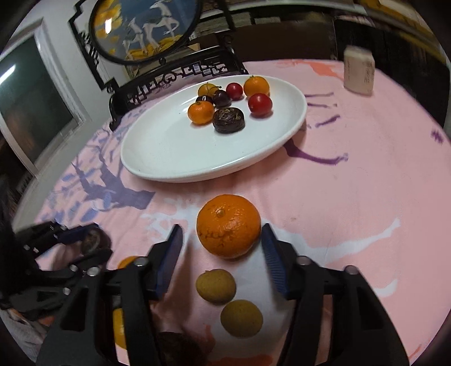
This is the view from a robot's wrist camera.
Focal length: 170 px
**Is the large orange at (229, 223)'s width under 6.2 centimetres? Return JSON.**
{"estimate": true}

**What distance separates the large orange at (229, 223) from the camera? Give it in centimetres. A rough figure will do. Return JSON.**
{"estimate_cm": 10}

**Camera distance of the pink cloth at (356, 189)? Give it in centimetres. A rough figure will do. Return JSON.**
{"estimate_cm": 12}

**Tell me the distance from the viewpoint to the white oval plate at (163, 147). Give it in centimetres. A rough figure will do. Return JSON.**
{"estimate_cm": 23}

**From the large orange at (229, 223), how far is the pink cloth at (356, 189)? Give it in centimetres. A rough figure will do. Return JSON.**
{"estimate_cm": 12}

